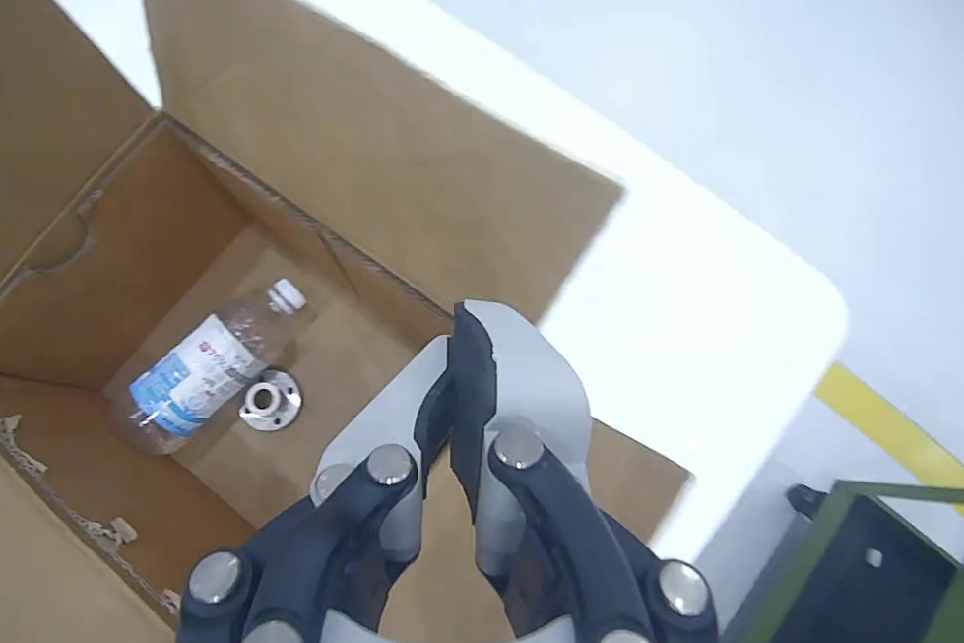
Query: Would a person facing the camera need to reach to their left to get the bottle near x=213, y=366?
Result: no
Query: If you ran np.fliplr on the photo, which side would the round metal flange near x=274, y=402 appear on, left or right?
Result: right
